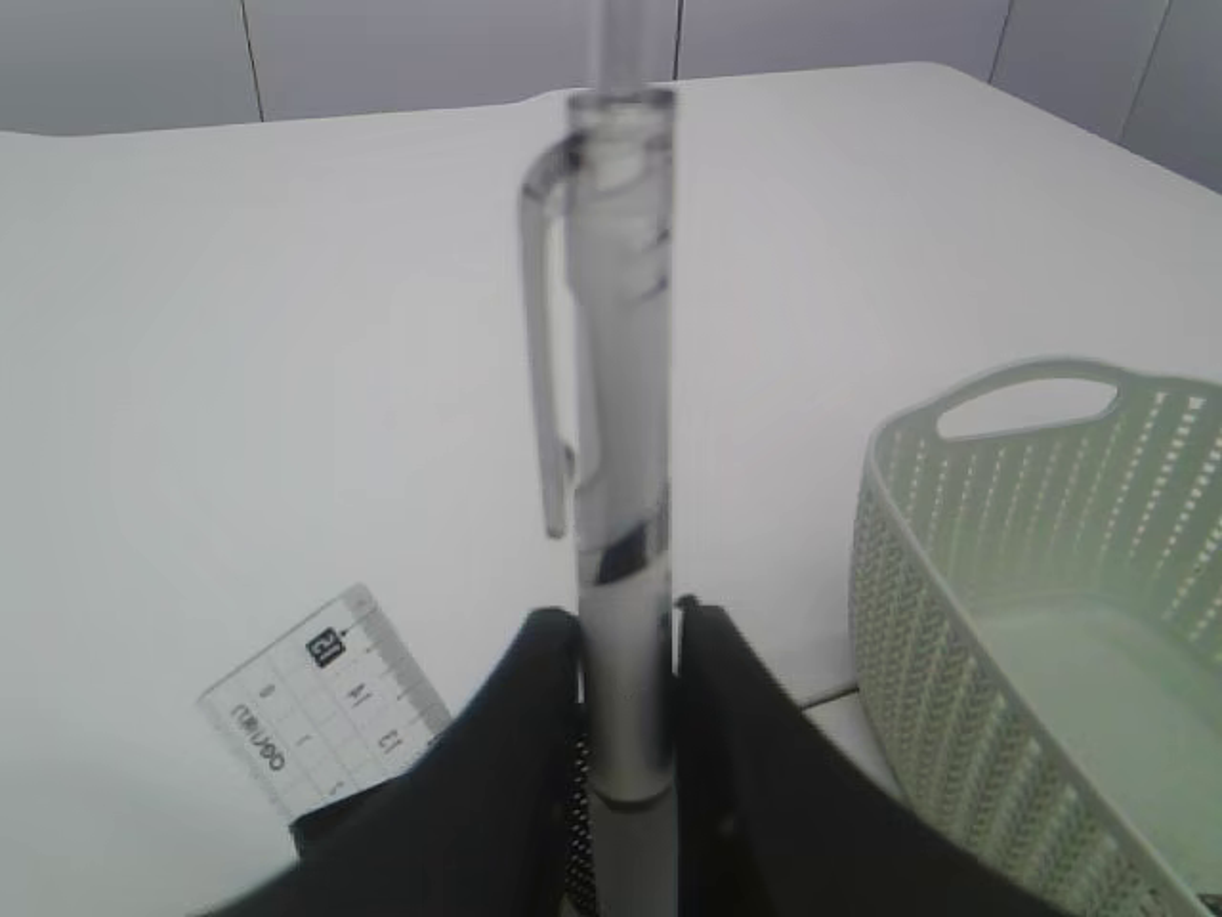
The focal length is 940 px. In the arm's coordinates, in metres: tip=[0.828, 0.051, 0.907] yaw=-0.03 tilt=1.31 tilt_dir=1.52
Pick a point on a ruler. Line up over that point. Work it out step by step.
Ruler: at (329, 711)
Going straight down, the gripper lands at: (630, 675)
Gap right in the image: about -0.044 m
Gap up in the image: about 0.015 m, ignoring height (the point only appears below the landing spot because of the viewpoint)
Image right, in the arm's axes = (cos(yaw), sin(yaw)) = (cos(-0.03), sin(-0.03)) = (1.000, -0.030)
Image up, in the arm's axes = (-sin(yaw), cos(yaw)) = (0.030, 1.000)
Move = gap right * image right + gap up * image up = -0.044 * (1.000, -0.030) + 0.015 * (0.030, 1.000) = (-0.044, 0.016) m
New position = tip + move = (0.828, 0.051) + (-0.044, 0.016) = (0.784, 0.067) m
Distance to move = sqrt((-0.044)^2 + 0.016^2) = 0.047 m
Lined up already (within 0.02 m)? 0.047 >= 0.02, so no
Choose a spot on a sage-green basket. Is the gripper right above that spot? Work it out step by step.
Sage-green basket: at (1037, 602)
Going straight down, the gripper lands at: (630, 675)
Gap right in the image: about 0.163 m
Gap up in the image: about 0.162 m
Image right, in the arm's axes = (cos(yaw), sin(yaw)) = (cos(-0.03), sin(-0.03)) = (1.000, -0.030)
Image up, in the arm's axes = (-sin(yaw), cos(yaw)) = (0.030, 1.000)
Move = gap right * image right + gap up * image up = 0.163 * (1.000, -0.030) + 0.162 * (0.030, 1.000) = (0.168, 0.157) m
New position = tip + move = (0.828, 0.051) + (0.168, 0.157) = (0.996, 0.208) m
Distance to move = sqrt(0.168^2 + 0.157^2) = 0.230 m
Lined up (within 0.02 m)? 0.230 >= 0.02, so no
